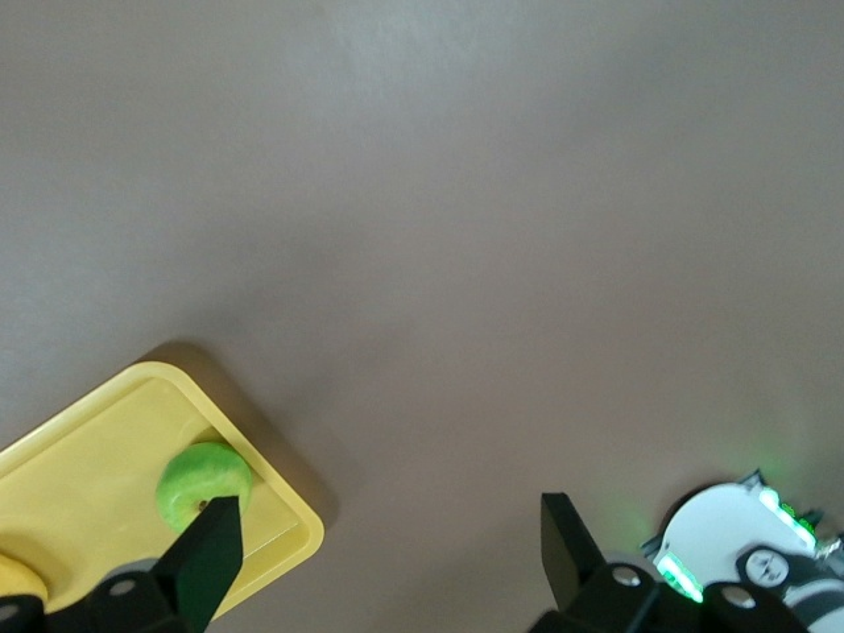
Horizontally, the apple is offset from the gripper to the left.
